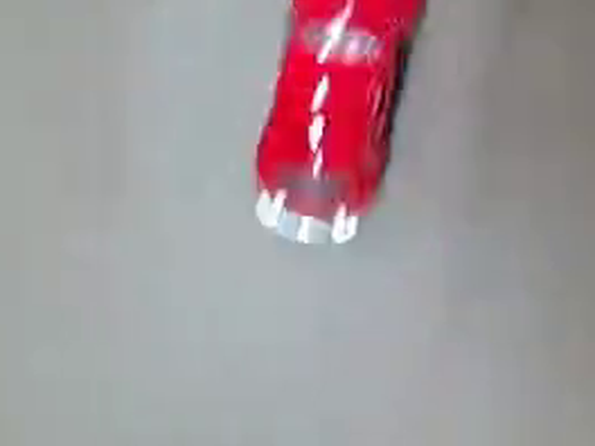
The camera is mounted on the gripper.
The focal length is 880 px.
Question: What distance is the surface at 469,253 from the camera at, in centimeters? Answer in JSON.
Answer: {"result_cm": 33.4}

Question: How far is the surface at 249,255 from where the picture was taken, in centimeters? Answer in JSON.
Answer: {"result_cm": 34.9}

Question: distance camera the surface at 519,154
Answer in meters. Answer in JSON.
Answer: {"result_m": 0.320}

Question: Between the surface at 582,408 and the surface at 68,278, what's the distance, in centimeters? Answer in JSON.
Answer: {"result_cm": 21.3}

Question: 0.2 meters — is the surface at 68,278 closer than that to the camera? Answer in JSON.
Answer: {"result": false}

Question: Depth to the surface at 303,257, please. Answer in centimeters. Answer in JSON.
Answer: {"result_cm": 34.6}

